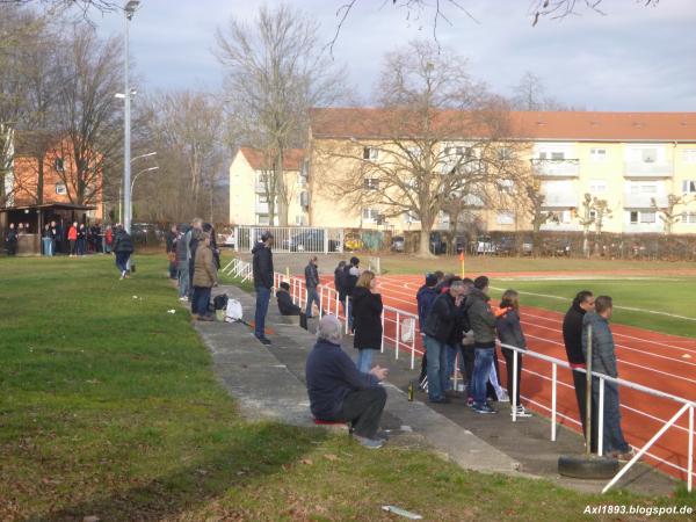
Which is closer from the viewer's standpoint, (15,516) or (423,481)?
(15,516)

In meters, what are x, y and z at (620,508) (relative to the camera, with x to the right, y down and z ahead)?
(2.04, 1.85, 7.21)

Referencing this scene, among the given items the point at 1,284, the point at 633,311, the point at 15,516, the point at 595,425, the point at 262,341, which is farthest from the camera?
the point at 633,311

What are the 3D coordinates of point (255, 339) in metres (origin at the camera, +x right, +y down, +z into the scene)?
(-1.64, 1.40, 17.17)

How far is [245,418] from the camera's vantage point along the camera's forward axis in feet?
32.1

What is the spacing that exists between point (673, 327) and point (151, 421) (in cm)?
2124

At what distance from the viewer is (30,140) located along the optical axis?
4972 cm

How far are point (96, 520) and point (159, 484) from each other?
3.09 ft

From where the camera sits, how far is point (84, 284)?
26031 millimetres

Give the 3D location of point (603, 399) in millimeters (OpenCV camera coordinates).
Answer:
(2765, 1499, 10414)

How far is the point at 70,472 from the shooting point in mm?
6988

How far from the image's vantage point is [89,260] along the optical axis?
42281 millimetres

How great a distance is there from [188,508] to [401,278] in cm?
4137

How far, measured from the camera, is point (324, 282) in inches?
1668

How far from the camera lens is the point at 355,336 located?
13.4 metres

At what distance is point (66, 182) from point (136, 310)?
45.4 metres

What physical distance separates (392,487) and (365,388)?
1.88 meters

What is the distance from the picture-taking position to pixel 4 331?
49.7ft

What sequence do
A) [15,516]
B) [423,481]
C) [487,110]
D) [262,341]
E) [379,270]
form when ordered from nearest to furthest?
1. [15,516]
2. [423,481]
3. [262,341]
4. [379,270]
5. [487,110]

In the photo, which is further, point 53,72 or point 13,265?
point 53,72

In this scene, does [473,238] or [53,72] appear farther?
[473,238]

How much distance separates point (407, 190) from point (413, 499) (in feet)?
191

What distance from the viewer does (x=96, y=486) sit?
6.68m
